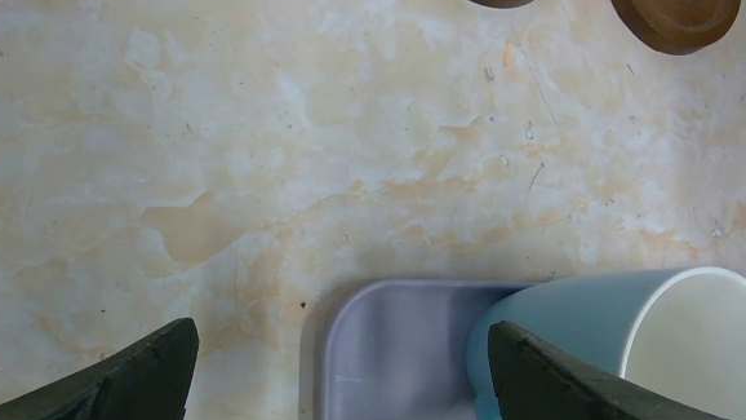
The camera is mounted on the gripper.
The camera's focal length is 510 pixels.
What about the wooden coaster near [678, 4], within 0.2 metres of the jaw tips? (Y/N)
N
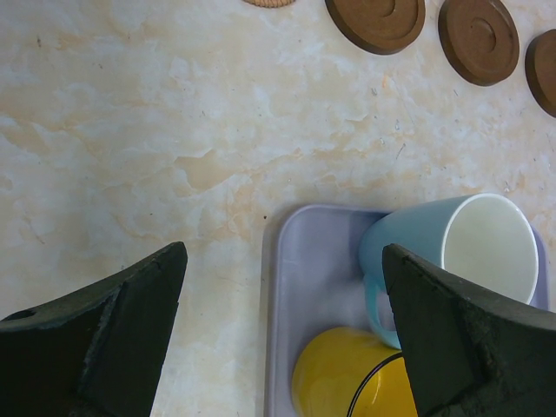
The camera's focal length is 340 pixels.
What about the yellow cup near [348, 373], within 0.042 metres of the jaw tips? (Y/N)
N
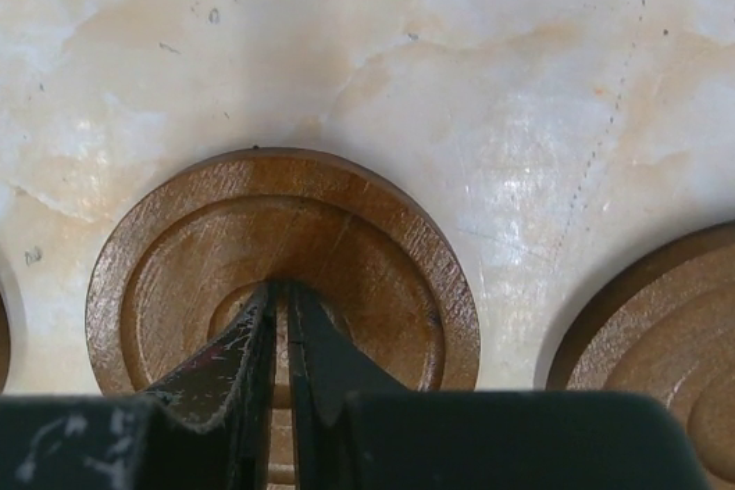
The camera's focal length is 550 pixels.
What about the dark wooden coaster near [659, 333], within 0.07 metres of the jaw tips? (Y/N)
N
